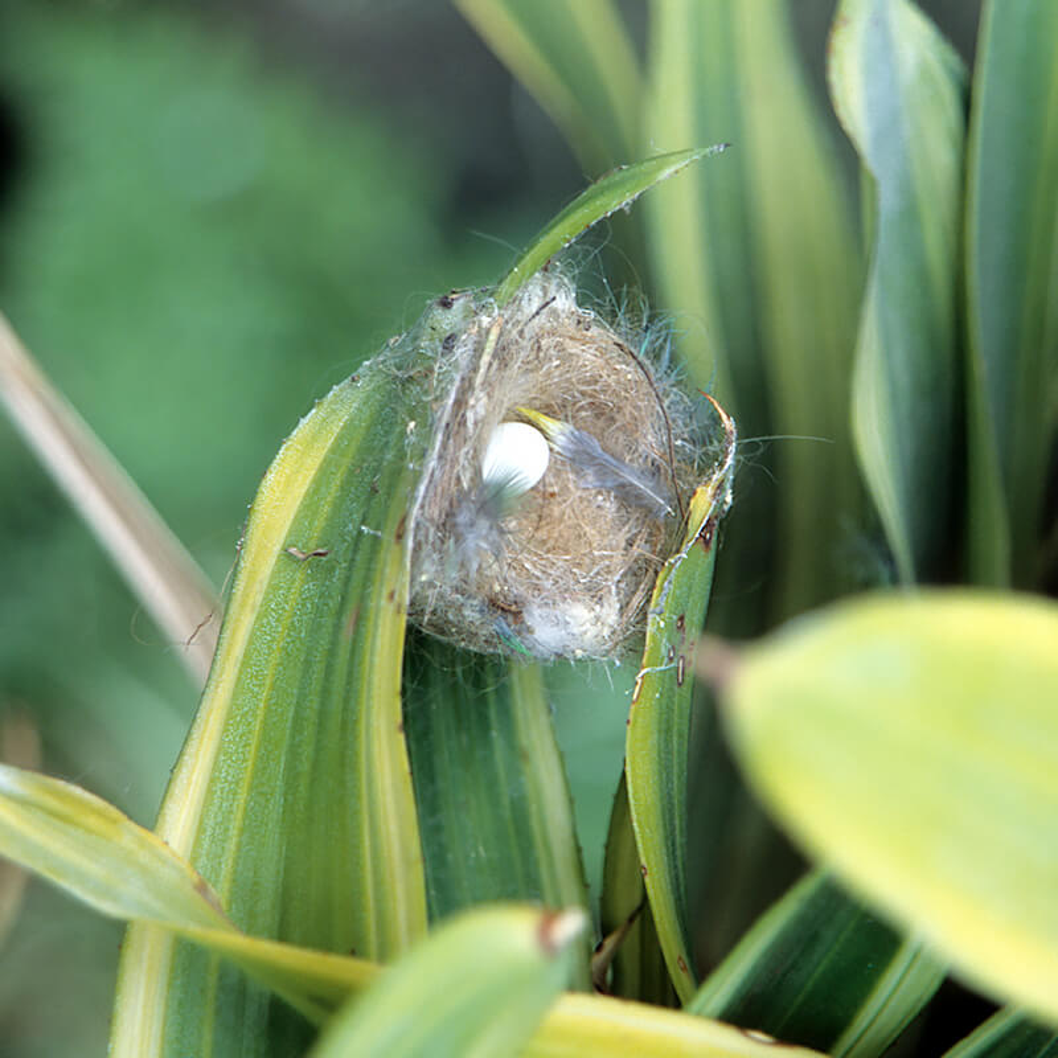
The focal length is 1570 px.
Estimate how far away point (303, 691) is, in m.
0.258
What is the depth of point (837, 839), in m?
0.157
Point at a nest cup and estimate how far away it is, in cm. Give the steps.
Pixel: (578, 499)
Edges: (528, 655), (568, 279)
Apparent size = √((568 − 528)² + (655 − 279)²) = 378 px
Real size ≈ 7.4 cm
Depth = focal length × real size / apparent size = 1570 × 7.4 / 378 = 30.7 cm
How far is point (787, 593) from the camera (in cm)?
35.1
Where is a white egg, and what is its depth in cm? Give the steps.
Pixel: (515, 458)
Edges: (500, 488), (529, 426)
Apparent size = √((529 − 500)² + (488 − 426)²) = 68 px
Real size ≈ 1.3 cm
Depth = focal length × real size / apparent size = 1570 × 1.3 / 68 = 30.0 cm
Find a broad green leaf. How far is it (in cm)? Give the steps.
Pixel: (304, 721)
Edges: (225, 1049), (431, 308)
Apparent size = √((431 − 225)² + (1049 − 308)²) = 769 px
Real size ≈ 12.6 cm
Depth = focal length × real size / apparent size = 1570 × 12.6 / 769 = 25.7 cm
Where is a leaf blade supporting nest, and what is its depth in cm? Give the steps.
Pixel: (673, 718)
Edges: (679, 993), (721, 411)
Apparent size = √((721 − 679)² + (993 − 411)²) = 584 px
Real size ≈ 9.8 cm
Depth = focal length × real size / apparent size = 1570 × 9.8 / 584 = 26.3 cm
